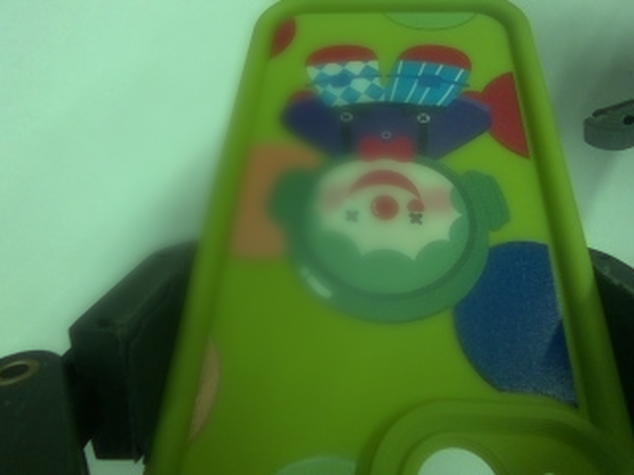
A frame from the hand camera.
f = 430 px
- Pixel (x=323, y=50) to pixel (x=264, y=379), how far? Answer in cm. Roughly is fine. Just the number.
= 8
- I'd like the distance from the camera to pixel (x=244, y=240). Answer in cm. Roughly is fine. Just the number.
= 8
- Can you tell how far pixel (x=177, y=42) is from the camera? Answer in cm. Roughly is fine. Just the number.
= 23
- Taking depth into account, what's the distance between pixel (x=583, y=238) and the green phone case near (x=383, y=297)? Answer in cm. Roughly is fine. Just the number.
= 4
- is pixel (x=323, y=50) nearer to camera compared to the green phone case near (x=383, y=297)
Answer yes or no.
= no
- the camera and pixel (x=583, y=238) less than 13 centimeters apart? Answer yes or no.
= yes
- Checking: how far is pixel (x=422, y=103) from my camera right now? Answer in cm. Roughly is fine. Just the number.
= 9
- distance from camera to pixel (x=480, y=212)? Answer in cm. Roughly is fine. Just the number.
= 8
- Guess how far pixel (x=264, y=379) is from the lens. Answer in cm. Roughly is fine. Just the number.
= 7
